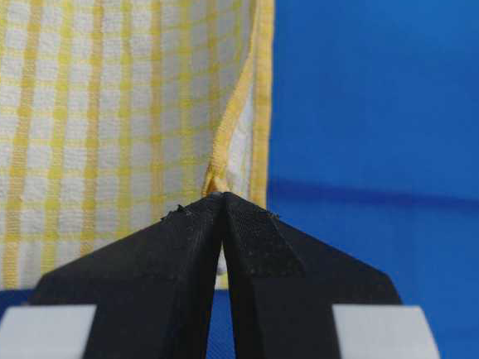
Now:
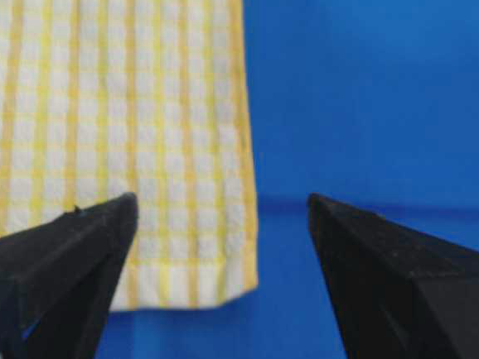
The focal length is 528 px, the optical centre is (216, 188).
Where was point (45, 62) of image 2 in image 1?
[66, 28]
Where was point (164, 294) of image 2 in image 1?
hidden
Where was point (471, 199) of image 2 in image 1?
out of view
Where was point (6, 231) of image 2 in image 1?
[24, 201]
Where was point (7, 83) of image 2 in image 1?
[26, 50]
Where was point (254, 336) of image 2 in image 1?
hidden
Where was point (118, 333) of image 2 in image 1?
hidden
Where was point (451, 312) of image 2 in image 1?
on the gripper
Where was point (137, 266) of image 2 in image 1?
hidden
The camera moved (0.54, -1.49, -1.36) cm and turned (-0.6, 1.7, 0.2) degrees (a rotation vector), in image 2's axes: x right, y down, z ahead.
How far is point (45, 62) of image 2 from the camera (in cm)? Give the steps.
In image 1: (66, 28)
Lens distortion: small
Without the rotation = (66, 28) rotated by (0.6, -1.7, -0.2) degrees = (48, 21)
Disparity in y = 21 - 62 = -41 px
Pixels from centre = 21 - 188 = -167 px
Depth = (focal length * move down - pixels from centre * move ahead) / disparity = (528 * (-1.49) - (-167) * (-1.36)) / (-41) = (-786.72 - 227.12) / (-41) = -1013.84 / (-41) = 24.7 cm
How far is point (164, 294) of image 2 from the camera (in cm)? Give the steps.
In image 1: hidden, so can't triangulate
Depth by eye ~ 23.5 cm
